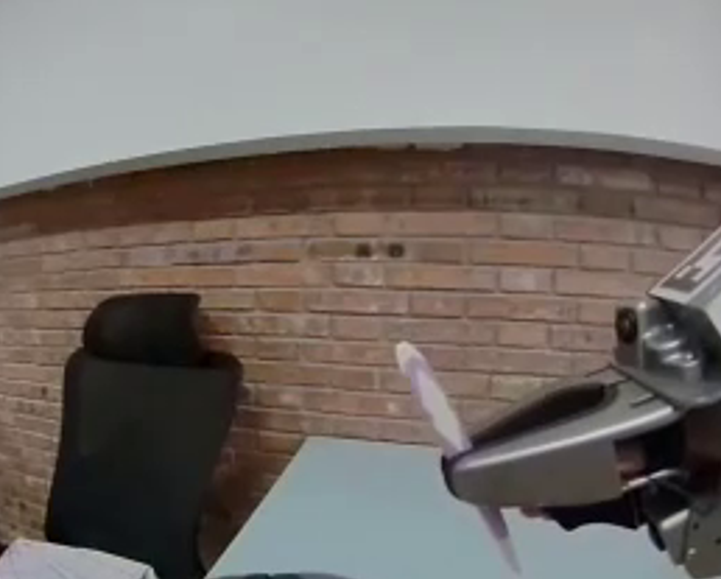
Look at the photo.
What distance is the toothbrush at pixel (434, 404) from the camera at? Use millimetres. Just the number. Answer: 201
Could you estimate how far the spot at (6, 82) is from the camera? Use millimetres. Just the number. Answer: 897
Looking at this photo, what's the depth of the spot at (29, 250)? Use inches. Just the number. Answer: 40.4
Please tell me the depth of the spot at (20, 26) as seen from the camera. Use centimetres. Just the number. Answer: 89.6
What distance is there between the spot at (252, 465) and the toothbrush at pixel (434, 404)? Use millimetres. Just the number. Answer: 878
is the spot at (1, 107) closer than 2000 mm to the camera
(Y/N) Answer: Y.
